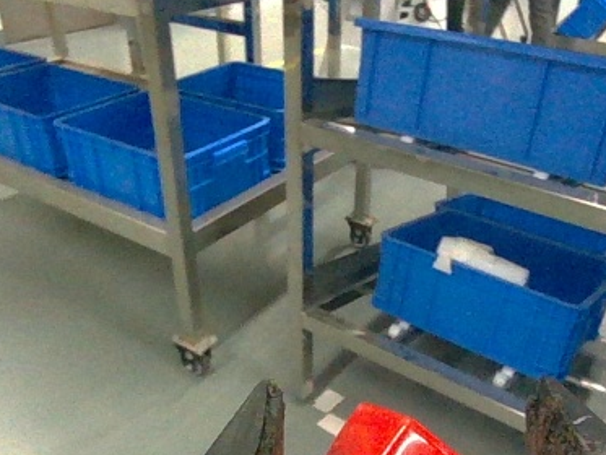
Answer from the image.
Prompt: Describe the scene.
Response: Metal racks on casters hold several blue plastic bins in what looks like an indoor work area with a grey-green floor. One bin on a lower shelf has a whitish item in it. At the bottom of the view, a shiny red object sits between two dark gripper fingers.

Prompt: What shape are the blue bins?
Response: The blue bins are rectangular, with open tops.

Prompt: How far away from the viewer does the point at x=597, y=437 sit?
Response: ~79 millimeters

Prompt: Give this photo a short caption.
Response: Blue bins on wheeled metal racks

